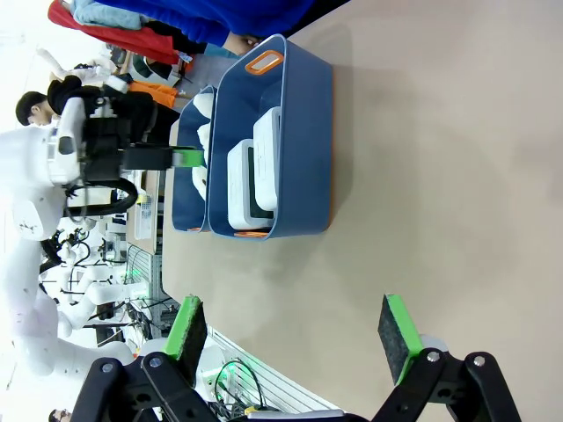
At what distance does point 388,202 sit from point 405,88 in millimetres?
136

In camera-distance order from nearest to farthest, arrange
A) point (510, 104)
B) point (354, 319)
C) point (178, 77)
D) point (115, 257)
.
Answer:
point (510, 104)
point (354, 319)
point (115, 257)
point (178, 77)

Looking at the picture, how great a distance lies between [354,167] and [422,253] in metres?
0.141

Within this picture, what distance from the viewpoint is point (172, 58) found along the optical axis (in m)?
2.027

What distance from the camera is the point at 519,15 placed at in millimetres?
206

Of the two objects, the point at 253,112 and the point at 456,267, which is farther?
the point at 253,112

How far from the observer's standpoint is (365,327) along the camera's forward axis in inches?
14.35

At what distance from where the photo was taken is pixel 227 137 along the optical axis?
53.0cm

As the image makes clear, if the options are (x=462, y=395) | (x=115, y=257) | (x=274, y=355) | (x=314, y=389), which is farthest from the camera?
(x=115, y=257)

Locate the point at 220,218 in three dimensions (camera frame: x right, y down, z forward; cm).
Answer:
(-10.2, 0.2, 52.2)

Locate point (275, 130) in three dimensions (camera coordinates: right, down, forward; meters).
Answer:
(-0.008, -0.112, 0.403)

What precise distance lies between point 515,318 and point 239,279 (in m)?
0.491

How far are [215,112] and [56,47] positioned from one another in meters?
5.388

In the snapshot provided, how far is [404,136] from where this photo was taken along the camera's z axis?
0.334m

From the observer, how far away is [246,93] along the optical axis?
21.36 inches

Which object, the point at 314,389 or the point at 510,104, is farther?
the point at 314,389

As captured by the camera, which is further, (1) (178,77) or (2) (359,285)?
(1) (178,77)

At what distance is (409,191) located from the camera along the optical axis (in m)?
0.327

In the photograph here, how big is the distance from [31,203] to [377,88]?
481 millimetres

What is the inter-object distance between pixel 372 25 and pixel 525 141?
0.258 m

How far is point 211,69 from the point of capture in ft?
10.201

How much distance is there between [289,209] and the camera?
1.220 feet

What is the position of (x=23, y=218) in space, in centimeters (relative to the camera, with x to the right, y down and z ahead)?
(-36.8, 0.2, 34.7)
